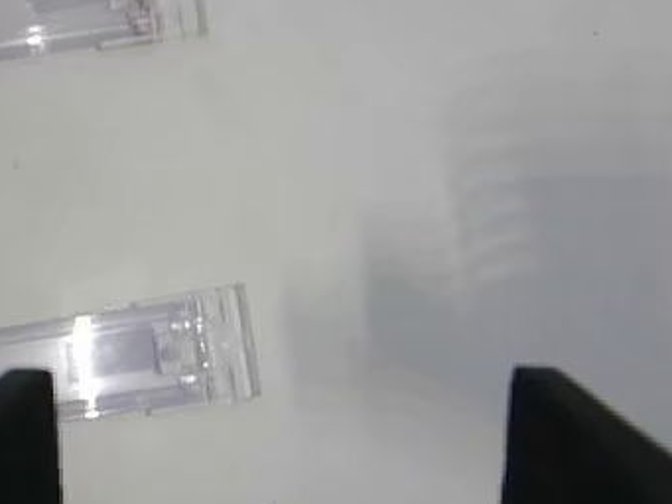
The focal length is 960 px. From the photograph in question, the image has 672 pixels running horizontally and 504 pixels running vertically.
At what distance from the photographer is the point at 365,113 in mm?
323

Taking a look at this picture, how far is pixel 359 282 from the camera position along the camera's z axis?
322 mm

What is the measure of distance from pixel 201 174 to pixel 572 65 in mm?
129

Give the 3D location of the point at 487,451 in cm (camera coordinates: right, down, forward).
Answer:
(5.0, 6.6, 32.2)

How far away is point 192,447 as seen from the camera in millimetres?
320

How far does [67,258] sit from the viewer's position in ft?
1.05

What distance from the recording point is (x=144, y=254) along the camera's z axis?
12.63 inches

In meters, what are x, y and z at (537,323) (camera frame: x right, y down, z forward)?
(0.066, 0.024, 0.324)

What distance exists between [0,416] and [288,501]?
230 millimetres

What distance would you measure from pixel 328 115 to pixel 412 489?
12.8 centimetres

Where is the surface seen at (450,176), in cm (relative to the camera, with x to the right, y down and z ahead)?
(3.8, -2.5, 32.4)

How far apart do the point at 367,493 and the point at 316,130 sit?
0.400 ft

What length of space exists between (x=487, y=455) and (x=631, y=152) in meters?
0.11

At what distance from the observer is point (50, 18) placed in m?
0.32

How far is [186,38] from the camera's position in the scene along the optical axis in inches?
12.69

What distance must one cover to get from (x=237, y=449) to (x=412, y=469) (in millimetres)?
58

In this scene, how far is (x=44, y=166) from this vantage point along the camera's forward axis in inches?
12.63

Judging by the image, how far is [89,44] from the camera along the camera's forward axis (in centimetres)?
32.2
